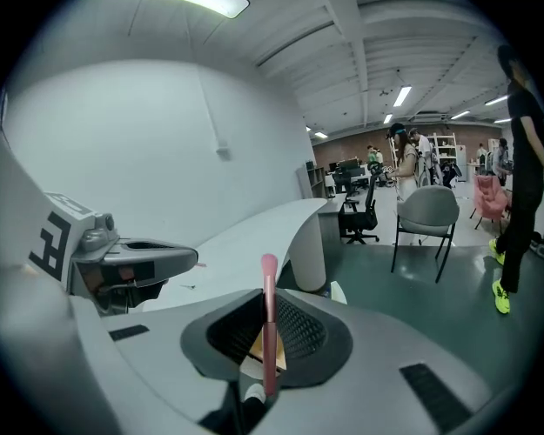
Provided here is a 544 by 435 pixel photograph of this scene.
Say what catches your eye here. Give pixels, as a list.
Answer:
- stick (269,319)

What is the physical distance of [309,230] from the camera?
85.5 cm

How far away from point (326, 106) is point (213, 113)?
3369 mm

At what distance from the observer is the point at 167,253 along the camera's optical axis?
12.1 centimetres

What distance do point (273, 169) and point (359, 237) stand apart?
1568 mm

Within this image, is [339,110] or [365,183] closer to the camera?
[339,110]

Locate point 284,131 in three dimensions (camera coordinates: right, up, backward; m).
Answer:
(0.154, 1.084, -1.515)

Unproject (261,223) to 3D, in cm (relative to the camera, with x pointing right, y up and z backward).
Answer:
(-6.4, -3.5, -79.9)

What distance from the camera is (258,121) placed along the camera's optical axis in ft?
3.804

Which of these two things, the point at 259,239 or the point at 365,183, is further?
the point at 365,183

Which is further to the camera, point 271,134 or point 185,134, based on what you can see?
point 271,134

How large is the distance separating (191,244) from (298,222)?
616 millimetres

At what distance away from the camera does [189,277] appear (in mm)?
422

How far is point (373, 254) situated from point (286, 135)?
1.758 meters

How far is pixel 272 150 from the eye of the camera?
130.6 cm

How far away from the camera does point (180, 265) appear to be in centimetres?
13.1

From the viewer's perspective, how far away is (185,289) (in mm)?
355

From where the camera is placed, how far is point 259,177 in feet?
3.797
